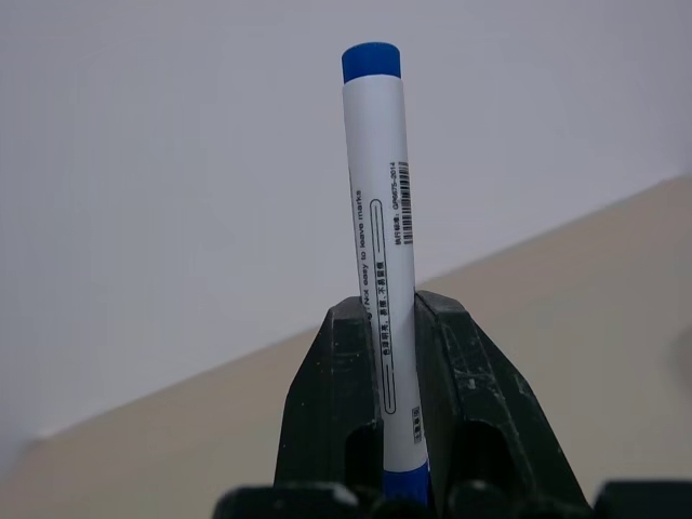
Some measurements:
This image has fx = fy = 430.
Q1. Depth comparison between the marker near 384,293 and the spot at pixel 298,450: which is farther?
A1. marker near 384,293

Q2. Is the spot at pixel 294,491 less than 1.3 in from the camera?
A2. No

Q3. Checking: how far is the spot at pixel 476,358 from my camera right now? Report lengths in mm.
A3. 68

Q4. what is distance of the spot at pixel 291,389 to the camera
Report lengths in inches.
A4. 2.6

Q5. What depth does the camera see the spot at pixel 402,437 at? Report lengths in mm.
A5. 95

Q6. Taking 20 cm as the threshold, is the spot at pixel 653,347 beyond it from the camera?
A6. Yes

